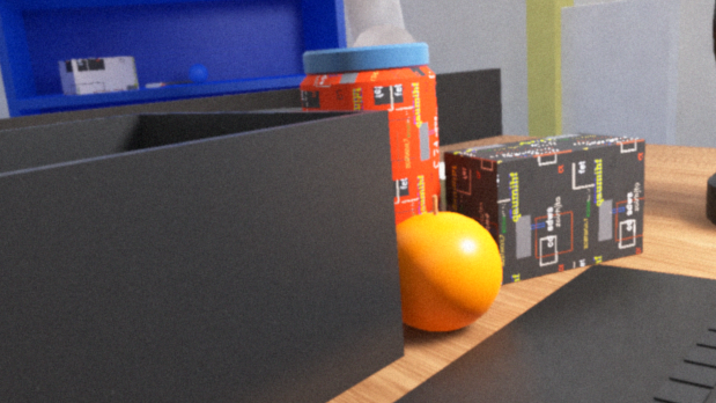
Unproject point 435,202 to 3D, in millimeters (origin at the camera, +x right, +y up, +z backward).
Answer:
(40, 0, -361)

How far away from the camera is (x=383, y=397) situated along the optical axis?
29.9cm

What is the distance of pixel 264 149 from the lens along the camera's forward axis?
0.860ft

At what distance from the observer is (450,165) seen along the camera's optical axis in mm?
465

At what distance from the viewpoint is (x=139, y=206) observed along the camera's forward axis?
0.224m

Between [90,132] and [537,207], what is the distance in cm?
27.3

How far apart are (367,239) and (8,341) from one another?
156 millimetres

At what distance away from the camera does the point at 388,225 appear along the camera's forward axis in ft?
1.057

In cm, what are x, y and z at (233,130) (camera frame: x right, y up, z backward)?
(-6.8, 3.8, -38.0)

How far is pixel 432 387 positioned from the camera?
28.0 cm

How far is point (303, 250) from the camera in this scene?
282 mm

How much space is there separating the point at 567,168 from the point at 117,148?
27.8 cm

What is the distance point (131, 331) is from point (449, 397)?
0.405 feet

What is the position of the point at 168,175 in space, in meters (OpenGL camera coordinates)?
(-0.063, 0.009, -0.231)

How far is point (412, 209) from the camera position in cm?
43.4

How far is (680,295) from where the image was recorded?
1.172 ft
